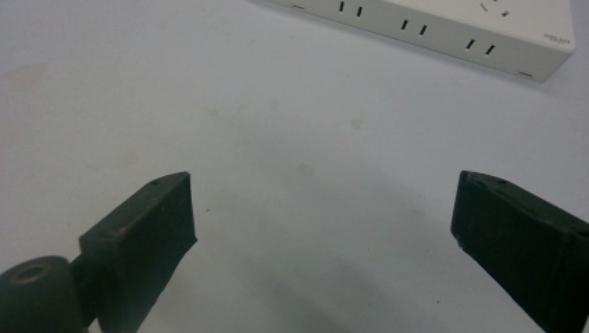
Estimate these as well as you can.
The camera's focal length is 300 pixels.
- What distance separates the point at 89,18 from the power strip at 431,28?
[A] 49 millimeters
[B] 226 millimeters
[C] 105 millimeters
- B
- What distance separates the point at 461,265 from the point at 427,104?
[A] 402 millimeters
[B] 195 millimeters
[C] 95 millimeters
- C
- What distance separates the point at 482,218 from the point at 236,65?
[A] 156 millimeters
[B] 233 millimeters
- A
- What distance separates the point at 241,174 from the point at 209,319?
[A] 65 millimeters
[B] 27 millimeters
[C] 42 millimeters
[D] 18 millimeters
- A
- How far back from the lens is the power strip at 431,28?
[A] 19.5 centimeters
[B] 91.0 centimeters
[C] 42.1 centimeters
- A
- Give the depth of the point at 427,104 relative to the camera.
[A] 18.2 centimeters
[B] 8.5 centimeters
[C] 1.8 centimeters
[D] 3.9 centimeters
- A
